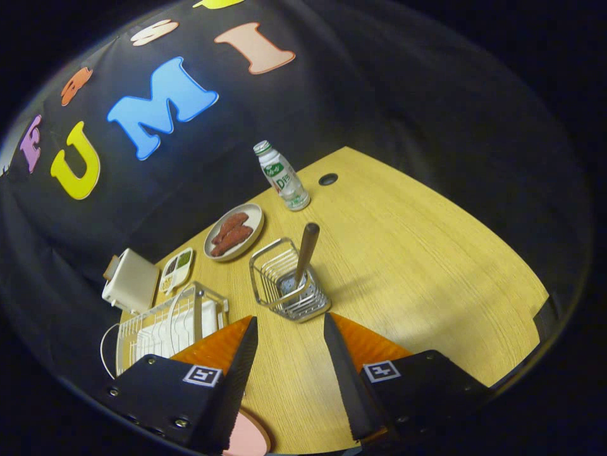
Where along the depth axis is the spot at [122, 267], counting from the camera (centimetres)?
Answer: Maybe 45.0 centimetres.
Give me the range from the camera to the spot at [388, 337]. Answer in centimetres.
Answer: The spot at [388, 337] sits about 20.2 centimetres away.
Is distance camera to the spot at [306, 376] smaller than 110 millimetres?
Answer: no
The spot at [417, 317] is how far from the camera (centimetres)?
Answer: Roughly 20.3 centimetres.
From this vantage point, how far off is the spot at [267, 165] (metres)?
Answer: It's roughly 0.411 metres from the lens.
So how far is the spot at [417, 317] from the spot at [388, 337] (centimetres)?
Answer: Approximately 4.5 centimetres.
